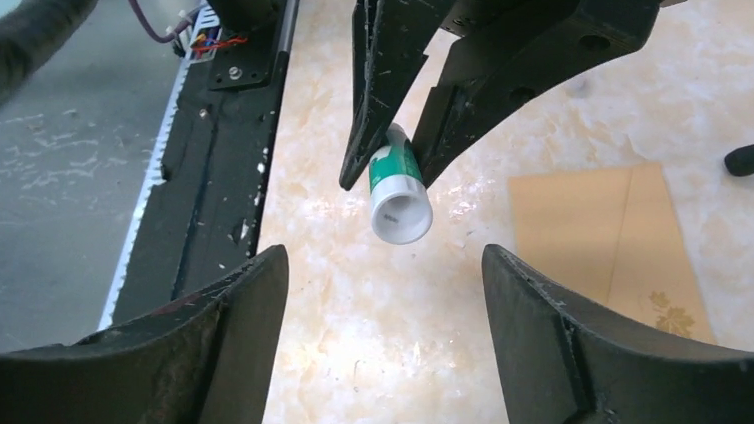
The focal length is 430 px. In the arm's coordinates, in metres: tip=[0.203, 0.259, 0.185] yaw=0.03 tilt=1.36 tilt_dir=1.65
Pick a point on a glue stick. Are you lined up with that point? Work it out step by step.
Glue stick: pixel (401, 208)
Spot straight below the gripper: (385, 256)
Gap right in the picture ≈ 0.009 m
Gap up in the picture ≈ 0.008 m
Picture right, in the arm's axes = (cos(yaw), sin(yaw)) = (cos(0.03), sin(0.03)) = (1.000, 0.030)
Picture up, in the arm's axes = (-sin(yaw), cos(yaw)) = (-0.030, 1.000)
Move = gap right · picture right + gap up · picture up = 0.009 · (1.000, 0.030) + 0.008 · (-0.030, 1.000) = (0.009, 0.008) m
Target = tip + move = (0.203, 0.259) + (0.009, 0.008) = (0.212, 0.267) m
Length of the move = √(0.009² + 0.008²) = 0.012 m
Lined up (within 0.02 m)? 0.012 < 0.02, so yes
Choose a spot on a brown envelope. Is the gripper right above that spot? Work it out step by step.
Brown envelope: pixel (598, 238)
Spot straight below the gripper: (385, 256)
Gap right in the picture ≈ 0.118 m
Gap up in the picture ≈ 0.065 m
Picture right, in the arm's axes = (cos(yaw), sin(yaw)) = (cos(0.03), sin(0.03)) = (1.000, 0.030)
Picture up, in the arm's axes = (-sin(yaw), cos(yaw)) = (-0.030, 1.000)
Move = gap right · picture right + gap up · picture up = 0.118 · (1.000, 0.030) + 0.065 · (-0.030, 1.000) = (0.116, 0.069) m
Target = tip + move = (0.203, 0.259) + (0.116, 0.069) = (0.319, 0.328) m
Length of the move = √(0.116² + 0.069²) = 0.135 m
Lined up (within 0.02 m)? 0.135 ≥ 0.02, so no
